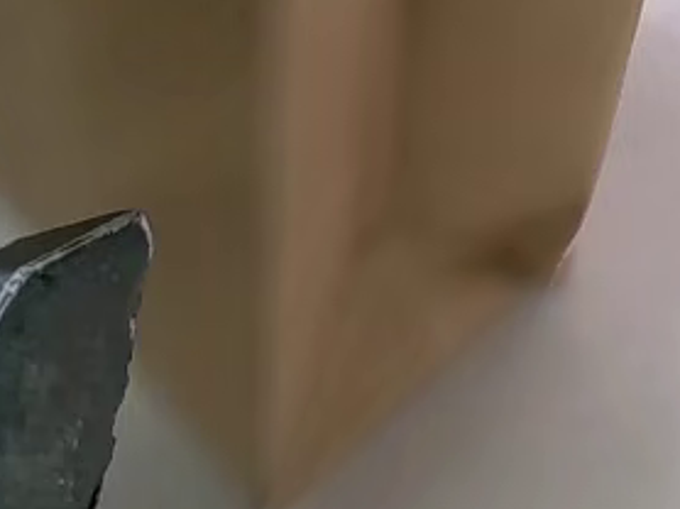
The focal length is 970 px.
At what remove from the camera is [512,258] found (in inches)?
8.61

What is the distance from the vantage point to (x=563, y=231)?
217 mm

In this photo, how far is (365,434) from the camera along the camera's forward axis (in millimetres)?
206

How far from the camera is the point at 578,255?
0.234 metres

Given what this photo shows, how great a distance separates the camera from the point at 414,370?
21.5 centimetres

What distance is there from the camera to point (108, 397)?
0.310 ft

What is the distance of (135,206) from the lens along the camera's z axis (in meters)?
0.138

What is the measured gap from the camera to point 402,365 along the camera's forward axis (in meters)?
0.215
